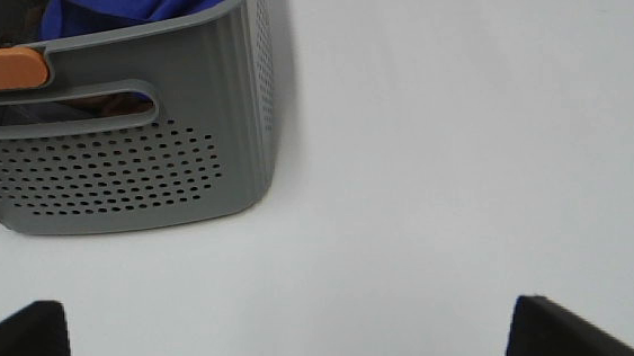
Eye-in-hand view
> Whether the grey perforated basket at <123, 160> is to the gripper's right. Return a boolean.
false
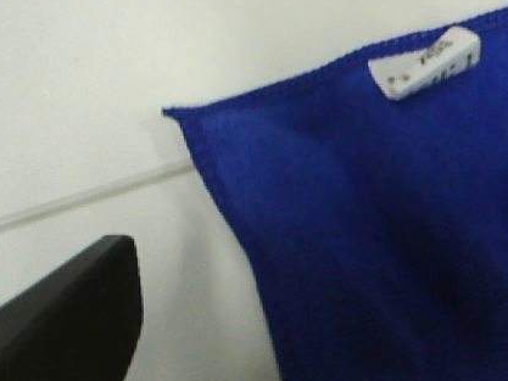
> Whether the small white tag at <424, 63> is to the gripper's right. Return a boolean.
true
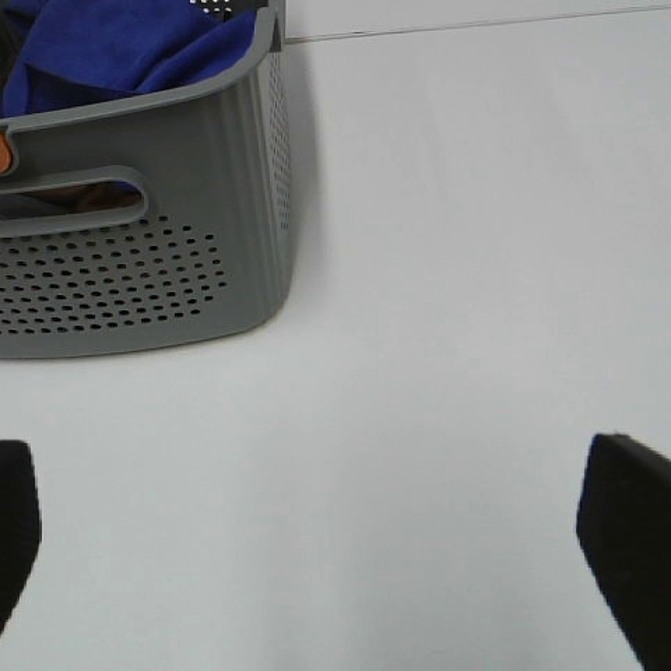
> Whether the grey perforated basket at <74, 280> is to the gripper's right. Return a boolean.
false
